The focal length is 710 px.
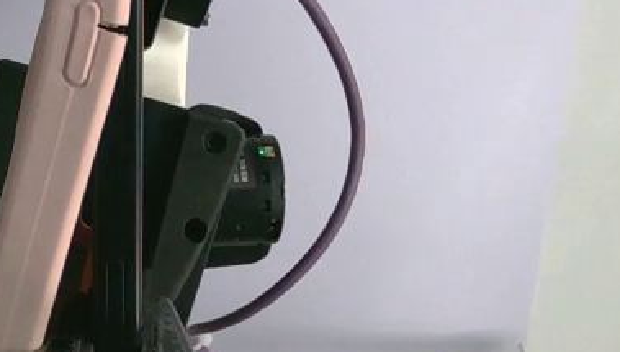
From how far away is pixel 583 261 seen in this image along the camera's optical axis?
3.415 feet

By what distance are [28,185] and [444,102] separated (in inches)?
30.99

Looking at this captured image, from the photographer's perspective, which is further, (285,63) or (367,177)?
(367,177)

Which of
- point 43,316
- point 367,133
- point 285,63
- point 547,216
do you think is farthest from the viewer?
point 547,216

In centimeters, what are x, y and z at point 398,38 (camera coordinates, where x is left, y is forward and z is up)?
(-9.0, 81.2, 14.7)

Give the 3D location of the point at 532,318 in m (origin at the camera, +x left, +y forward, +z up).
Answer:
(-0.292, 1.023, -0.194)

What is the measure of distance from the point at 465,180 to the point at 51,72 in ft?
2.75

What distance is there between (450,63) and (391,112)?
0.08 meters

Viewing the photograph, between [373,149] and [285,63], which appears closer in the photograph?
[285,63]

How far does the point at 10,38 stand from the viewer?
0.68 metres

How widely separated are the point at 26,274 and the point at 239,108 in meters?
0.69

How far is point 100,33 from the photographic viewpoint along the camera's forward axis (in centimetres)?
10.1

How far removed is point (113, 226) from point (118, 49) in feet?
0.09

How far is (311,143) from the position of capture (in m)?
0.82

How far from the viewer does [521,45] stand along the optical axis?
2.829 ft

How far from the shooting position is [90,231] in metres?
0.11

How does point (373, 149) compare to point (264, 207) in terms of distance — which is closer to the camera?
point (264, 207)

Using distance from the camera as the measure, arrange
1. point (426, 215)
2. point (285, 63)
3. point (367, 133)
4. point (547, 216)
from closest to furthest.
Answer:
point (285, 63)
point (367, 133)
point (426, 215)
point (547, 216)

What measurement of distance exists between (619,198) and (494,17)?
1.109 feet

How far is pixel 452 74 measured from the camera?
850mm

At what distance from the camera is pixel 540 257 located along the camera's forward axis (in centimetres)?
98.8

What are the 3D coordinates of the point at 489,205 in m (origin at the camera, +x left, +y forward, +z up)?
(-0.214, 0.932, -0.038)

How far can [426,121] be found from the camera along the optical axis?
2.826 ft
